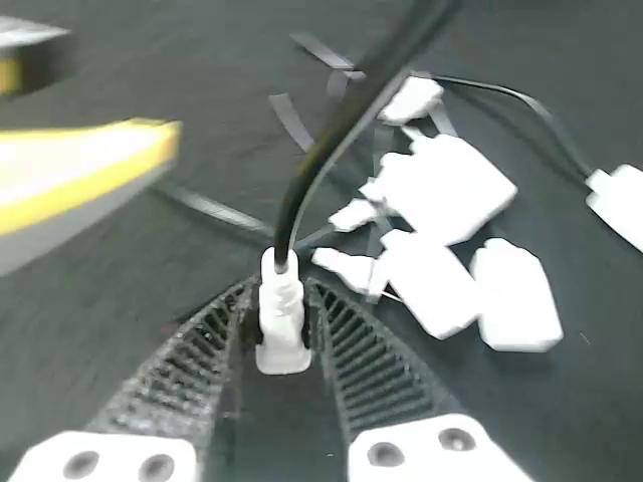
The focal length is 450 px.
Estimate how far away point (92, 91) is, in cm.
32.8
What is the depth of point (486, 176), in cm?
25.0
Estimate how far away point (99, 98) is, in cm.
32.4
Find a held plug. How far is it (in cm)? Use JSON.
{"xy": [281, 325], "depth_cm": 12.5}
